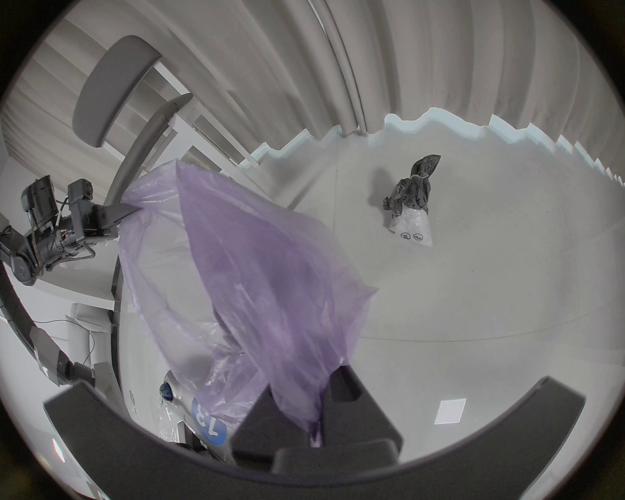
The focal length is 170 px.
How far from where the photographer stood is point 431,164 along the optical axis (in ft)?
0.796

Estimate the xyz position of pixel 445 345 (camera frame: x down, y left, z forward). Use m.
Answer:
(0.210, -0.298, 0.280)

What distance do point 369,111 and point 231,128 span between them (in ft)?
1.903

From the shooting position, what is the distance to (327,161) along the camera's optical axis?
566mm

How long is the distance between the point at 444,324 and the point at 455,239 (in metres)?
0.205

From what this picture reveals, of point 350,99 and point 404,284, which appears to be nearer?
point 404,284

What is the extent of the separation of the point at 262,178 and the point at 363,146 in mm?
434

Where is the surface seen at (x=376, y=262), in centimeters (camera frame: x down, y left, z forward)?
(2.8, -16.2, 40.3)

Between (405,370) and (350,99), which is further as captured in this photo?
(350,99)

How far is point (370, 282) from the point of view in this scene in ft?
1.292

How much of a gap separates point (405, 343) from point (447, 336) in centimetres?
9.8

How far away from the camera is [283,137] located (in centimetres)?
62.5

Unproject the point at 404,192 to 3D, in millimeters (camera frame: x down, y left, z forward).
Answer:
(-114, -184, 294)

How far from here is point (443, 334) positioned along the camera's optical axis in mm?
289

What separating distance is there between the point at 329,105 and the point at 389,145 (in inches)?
10.61

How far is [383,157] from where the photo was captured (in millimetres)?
481

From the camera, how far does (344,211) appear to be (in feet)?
1.574

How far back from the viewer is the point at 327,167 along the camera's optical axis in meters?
0.558

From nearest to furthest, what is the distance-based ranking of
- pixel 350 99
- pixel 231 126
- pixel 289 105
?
pixel 350 99 → pixel 289 105 → pixel 231 126

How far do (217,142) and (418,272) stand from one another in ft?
2.981

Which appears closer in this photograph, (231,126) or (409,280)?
(409,280)

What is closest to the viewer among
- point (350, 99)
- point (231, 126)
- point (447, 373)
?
point (447, 373)

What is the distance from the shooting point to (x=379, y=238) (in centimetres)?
41.5
